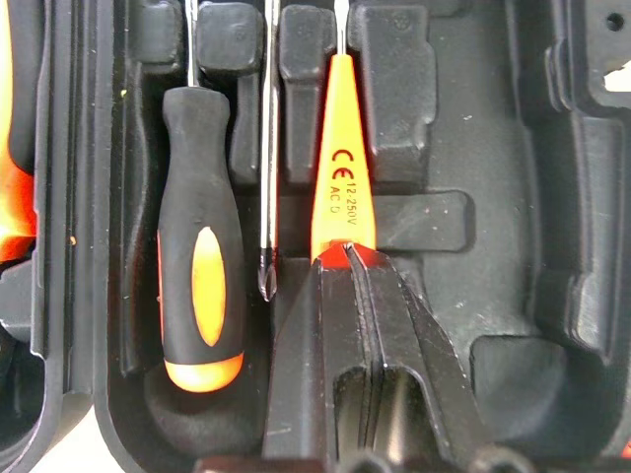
Operator: What distance separates pixel column 18, row 44 from the thin screwdriver located at column 340, row 164?
Robot: 8.9 centimetres
Operator: How far back from the lens is the thin screwdriver located at column 340, row 164?
Robot: 10.3 centimetres
Operator: From where this photo was taken, how far away is pixel column 46, row 279?
Robot: 9.8 centimetres
Operator: Estimate the camera's range to pixel column 562, row 374.
Robot: 10.8 centimetres
Operator: Using depth, how far is pixel column 105, row 328 from pixel column 562, row 374?
Robot: 12.3 centimetres
Operator: I'd like the distance from the camera to pixel column 105, row 328.
Robot: 9.8 centimetres
